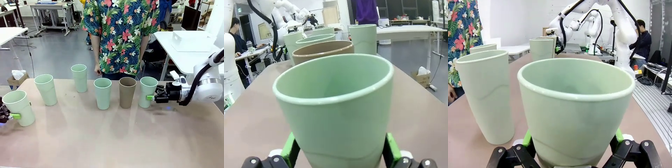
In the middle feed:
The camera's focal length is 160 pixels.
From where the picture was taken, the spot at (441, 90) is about 198.3cm away.
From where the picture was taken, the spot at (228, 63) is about 64.3cm away.
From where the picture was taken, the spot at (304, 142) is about 7.9cm away.
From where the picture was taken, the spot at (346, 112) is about 6.4cm away.
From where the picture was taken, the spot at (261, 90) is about 53.1cm away.
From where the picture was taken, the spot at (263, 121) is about 34.6cm away.
